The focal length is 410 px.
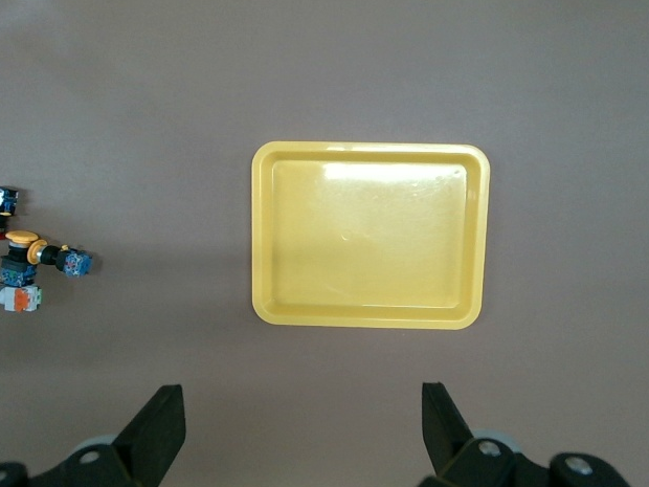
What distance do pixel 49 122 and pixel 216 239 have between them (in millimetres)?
305

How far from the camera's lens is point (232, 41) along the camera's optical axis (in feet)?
1.90

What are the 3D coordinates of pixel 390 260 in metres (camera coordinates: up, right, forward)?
(-0.025, 0.099, 0.603)

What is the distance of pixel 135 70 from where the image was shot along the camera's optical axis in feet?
1.94

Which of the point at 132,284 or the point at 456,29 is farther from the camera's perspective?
the point at 132,284

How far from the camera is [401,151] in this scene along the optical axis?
1.860 feet

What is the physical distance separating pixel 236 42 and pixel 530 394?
2.245ft

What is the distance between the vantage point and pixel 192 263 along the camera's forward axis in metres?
0.62

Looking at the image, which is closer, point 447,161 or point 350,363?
point 447,161

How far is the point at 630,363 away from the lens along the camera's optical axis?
600 mm

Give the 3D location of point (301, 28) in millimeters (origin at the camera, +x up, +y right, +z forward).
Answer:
(305, -32, 572)

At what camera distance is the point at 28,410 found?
0.66 m

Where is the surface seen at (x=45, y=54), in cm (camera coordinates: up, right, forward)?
(27.7, -41.1, 59.7)

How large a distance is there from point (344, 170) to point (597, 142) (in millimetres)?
362

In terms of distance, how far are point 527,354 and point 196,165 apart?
0.57 meters

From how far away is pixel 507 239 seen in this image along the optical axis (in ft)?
1.93

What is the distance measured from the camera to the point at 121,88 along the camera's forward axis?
1.955 ft

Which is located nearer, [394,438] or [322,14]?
[322,14]

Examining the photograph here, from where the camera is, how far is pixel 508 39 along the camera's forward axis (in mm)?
558

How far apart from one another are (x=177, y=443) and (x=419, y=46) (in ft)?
1.90

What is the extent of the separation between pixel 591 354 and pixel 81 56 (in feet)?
2.89
